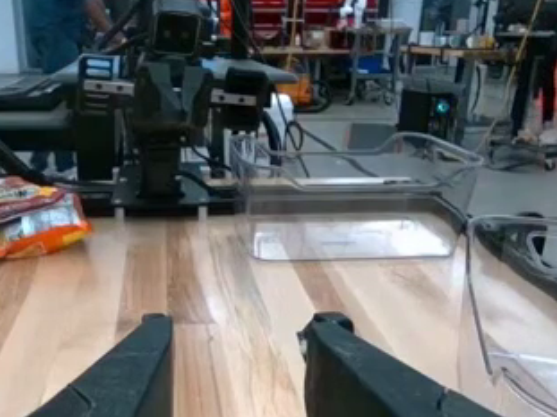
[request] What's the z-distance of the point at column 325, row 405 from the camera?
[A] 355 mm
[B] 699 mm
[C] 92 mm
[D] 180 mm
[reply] [C]
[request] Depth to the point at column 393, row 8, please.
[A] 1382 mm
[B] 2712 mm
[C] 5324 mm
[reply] [C]
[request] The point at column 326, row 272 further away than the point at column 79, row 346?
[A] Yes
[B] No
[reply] [A]
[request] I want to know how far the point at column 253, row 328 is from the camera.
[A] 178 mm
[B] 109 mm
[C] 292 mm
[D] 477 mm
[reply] [D]
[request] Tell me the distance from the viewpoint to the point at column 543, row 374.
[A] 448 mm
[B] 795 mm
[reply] [A]
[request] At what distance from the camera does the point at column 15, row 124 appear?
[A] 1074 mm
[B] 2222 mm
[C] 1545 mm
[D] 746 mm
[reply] [A]
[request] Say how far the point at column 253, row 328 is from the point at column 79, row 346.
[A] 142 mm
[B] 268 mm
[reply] [A]
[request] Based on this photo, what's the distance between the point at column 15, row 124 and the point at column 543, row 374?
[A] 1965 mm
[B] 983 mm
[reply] [B]
